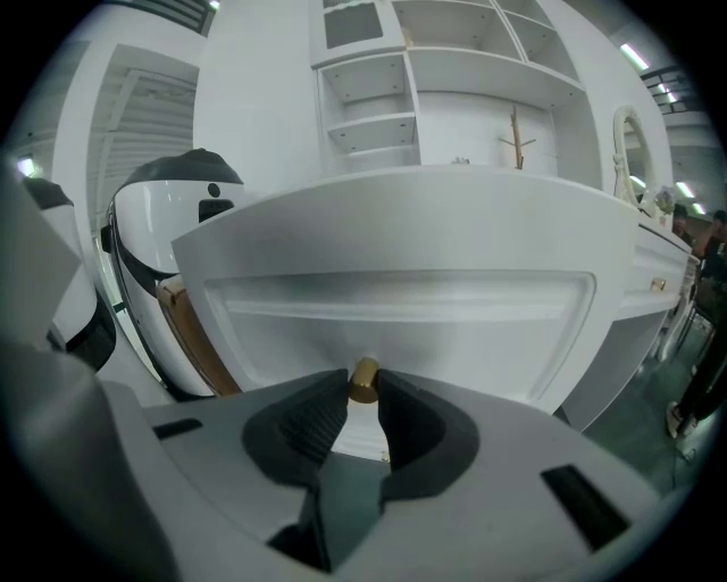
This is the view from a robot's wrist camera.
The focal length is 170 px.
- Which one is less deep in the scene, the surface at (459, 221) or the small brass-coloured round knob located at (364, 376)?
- the surface at (459, 221)
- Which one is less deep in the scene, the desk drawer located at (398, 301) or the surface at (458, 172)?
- the surface at (458, 172)
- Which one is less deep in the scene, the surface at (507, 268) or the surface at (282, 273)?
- the surface at (507, 268)
